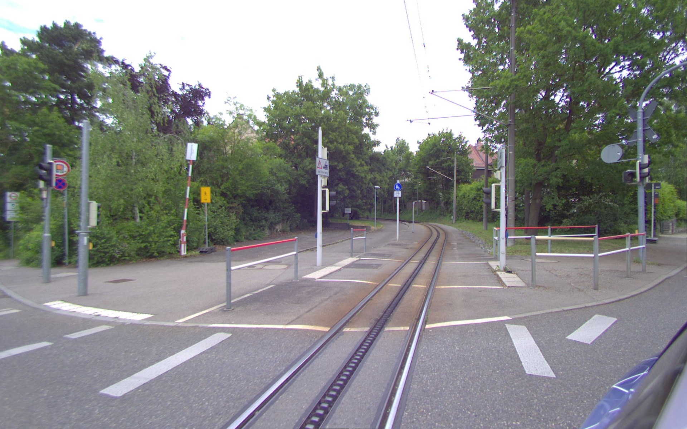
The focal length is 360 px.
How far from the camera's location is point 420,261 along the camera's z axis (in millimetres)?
11299

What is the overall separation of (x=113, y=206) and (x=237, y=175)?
6.87 m

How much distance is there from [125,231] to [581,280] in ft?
43.5

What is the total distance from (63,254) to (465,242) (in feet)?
55.5

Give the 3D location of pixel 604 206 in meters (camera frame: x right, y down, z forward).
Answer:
(15.97, -0.23, 21.34)

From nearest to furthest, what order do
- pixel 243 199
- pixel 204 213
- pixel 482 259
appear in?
pixel 482 259, pixel 204 213, pixel 243 199

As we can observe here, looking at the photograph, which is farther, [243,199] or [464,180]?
[464,180]

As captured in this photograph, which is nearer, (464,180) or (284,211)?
(284,211)

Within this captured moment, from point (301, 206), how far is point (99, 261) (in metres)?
21.7

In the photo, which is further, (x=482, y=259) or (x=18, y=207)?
(x=18, y=207)

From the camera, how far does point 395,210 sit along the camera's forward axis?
261ft

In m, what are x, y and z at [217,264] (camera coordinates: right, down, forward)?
(-3.93, 1.67, 11.51)

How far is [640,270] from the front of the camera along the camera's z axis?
28.2 feet

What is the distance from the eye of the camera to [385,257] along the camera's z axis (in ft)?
39.5

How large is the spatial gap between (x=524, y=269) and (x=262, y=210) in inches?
682

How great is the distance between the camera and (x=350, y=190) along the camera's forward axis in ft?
97.4

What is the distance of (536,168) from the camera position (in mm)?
17563

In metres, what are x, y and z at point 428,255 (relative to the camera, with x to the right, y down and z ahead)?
(3.26, 1.58, 12.99)

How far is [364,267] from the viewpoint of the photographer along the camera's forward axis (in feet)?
32.4

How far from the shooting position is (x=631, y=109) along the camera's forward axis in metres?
11.3

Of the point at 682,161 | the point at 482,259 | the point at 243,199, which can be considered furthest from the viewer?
the point at 682,161

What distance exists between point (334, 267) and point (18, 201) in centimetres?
2299

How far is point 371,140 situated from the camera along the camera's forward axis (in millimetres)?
31793
